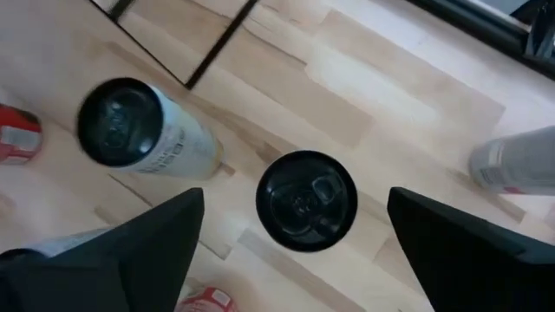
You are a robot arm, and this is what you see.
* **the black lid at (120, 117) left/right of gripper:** left
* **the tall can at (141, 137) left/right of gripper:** left
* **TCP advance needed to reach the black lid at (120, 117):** 6.7 cm
